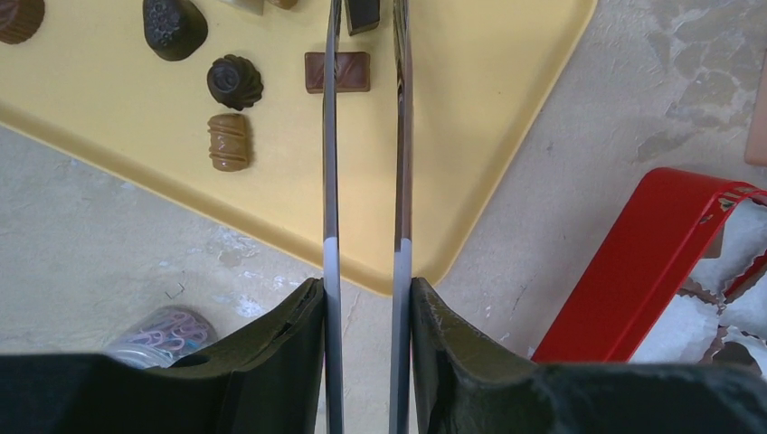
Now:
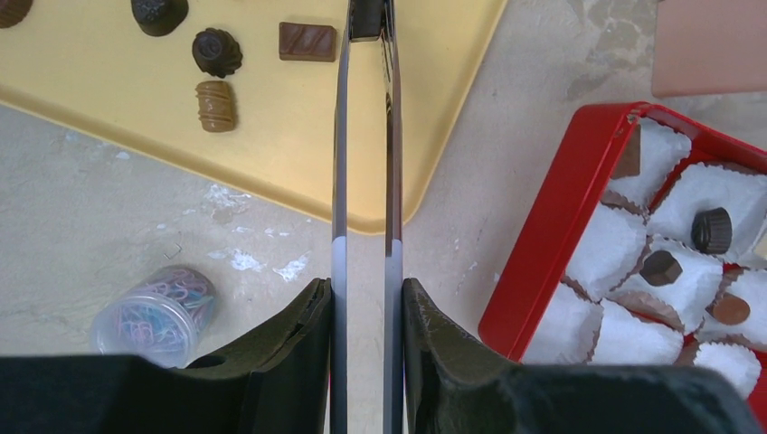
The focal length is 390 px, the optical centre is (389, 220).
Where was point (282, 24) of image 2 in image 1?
[308, 55]
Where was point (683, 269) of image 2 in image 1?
[760, 367]
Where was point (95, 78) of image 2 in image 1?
[103, 102]
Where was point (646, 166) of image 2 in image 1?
[727, 244]
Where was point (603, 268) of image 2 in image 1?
[660, 355]
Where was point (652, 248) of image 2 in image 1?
[724, 340]
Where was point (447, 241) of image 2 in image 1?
[477, 307]
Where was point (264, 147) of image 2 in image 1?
[280, 189]
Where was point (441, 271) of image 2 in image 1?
hidden
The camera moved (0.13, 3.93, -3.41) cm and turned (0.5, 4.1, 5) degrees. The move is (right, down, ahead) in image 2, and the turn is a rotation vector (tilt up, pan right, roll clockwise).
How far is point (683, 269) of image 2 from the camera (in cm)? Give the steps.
Match in image 1: (760, 367)
Lens distortion: small
Corrected for the turn = (760, 367) rotated by (-0.5, -4.1, -5) degrees = (722, 332)
Parallax in y = 332 - 269 = 63 px
Pixels from centre = 332 - 220 = 112 px
Depth = (focal length * move down - pixels from centre * move ahead) / parallax = (390 * 3.93 - 112 * (-3.41)) / 63 = (1532.7 - (-381.92)) / 63 = 1914.62 / 63 = 30.4 cm
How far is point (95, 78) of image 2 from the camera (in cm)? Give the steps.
Match in image 1: (103, 102)
Lens distortion: small
Corrected for the turn = (103, 102) rotated by (-0.5, -4.1, -5) degrees = (49, 127)
Parallax in y = 127 - 78 = 49 px
Pixels from centre = 127 - 220 = -93 px
Depth = (focal length * move down - pixels from centre * move ahead) / parallax = (390 * 3.93 - (-93) * (-3.41)) / 49 = (1532.7 - 317.13) / 49 = 1215.57 / 49 = 24.8 cm
